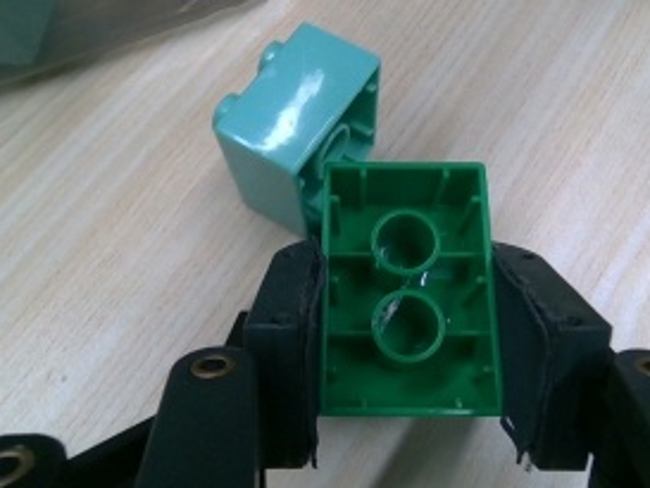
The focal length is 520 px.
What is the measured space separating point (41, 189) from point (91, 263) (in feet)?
0.083

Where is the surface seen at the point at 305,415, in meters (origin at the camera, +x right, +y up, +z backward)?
(-0.003, -0.025, -0.076)

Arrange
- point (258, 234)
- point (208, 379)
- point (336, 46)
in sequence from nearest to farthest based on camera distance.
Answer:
1. point (208, 379)
2. point (336, 46)
3. point (258, 234)

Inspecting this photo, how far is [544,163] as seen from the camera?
0.129 metres

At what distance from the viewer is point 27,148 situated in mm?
139

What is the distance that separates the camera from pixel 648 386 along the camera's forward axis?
0.061 m

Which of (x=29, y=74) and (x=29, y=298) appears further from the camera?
(x=29, y=74)

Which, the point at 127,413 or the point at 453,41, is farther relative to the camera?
the point at 453,41

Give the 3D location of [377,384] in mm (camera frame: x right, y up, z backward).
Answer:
(9, -23, -84)

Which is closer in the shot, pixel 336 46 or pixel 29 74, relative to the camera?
pixel 336 46

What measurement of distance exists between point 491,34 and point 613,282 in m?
0.077

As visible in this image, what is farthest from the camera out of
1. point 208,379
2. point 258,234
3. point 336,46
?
point 258,234

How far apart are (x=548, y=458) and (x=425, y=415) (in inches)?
0.75

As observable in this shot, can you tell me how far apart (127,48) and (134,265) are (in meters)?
0.065

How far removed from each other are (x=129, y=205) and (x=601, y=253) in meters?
0.115

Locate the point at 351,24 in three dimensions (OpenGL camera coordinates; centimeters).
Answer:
(0.8, 6.3, -15.0)

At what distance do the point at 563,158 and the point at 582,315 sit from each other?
7.2 cm

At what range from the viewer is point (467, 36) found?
0.479 ft

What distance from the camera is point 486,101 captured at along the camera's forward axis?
0.451ft

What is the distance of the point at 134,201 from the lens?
13.2cm

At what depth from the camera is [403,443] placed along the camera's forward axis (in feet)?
0.349

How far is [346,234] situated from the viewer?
3.87 inches

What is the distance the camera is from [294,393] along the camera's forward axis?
2.94 inches
